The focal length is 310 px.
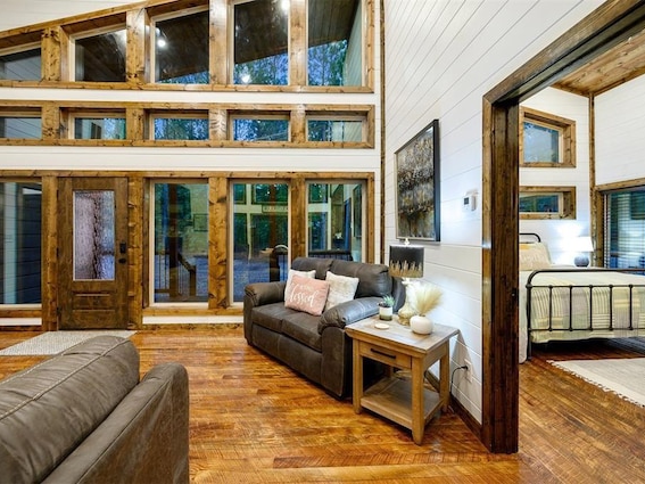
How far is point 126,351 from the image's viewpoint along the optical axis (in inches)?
44.4

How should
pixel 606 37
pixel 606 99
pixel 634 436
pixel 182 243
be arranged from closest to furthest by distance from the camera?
pixel 606 37 < pixel 634 436 < pixel 182 243 < pixel 606 99

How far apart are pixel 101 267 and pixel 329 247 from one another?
314 centimetres

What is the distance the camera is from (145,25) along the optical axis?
416 centimetres

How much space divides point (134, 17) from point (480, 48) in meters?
4.55

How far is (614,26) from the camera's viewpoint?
1.22m

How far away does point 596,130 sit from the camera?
5467 mm

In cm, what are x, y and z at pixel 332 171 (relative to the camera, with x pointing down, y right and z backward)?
(-99, 13, -432)

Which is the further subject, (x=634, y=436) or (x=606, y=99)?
(x=606, y=99)

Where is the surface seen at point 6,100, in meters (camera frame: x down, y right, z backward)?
(-1.89, -4.25, -3.90)

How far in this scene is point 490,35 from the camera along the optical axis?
6.33 ft

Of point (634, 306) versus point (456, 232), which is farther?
point (634, 306)

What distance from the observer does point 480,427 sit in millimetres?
2034

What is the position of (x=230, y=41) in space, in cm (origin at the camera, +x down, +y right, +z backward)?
(-290, -135, -439)

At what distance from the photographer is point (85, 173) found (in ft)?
13.0

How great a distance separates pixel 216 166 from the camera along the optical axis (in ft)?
13.7

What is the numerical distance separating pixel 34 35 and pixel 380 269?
562 cm

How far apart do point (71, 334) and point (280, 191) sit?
334cm

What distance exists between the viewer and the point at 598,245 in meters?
5.46

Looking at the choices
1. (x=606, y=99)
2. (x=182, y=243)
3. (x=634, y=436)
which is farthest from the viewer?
(x=606, y=99)

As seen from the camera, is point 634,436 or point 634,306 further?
point 634,306

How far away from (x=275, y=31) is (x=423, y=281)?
4.19 metres

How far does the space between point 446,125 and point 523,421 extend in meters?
2.25
